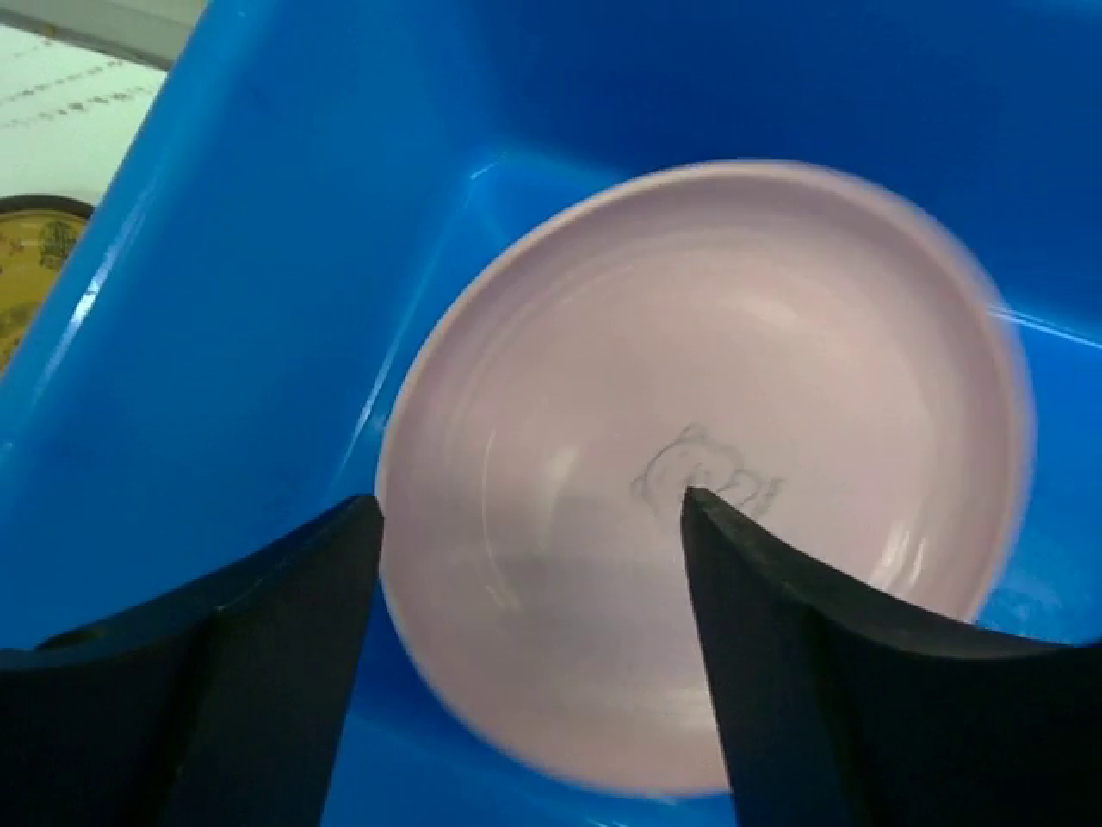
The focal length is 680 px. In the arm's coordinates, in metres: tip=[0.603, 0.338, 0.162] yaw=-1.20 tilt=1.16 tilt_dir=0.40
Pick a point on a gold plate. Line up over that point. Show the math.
Gold plate: pixel (40, 224)
Spot straight below the gripper: (557, 545)
Gap right in the picture ≈ -0.239 m
Gap up in the picture ≈ 0.151 m
Picture right, in the arm's axes = (cos(yaw), sin(yaw)) = (cos(-1.20), sin(-1.20)) = (0.362, -0.932)
Picture up, in the arm's axes = (-sin(yaw), cos(yaw)) = (0.932, 0.362)
Move = gap right · picture right + gap up · picture up = -0.239 · (0.362, -0.932) + 0.151 · (0.932, 0.362) = (0.054, 0.277) m
Goal = tip + move = (0.603, 0.338) + (0.054, 0.277) = (0.657, 0.615) m
Distance to move = √(0.054² + 0.277²) = 0.282 m
Lined up before the move (within 0.02 m)? 0.282 ≥ 0.02, so no
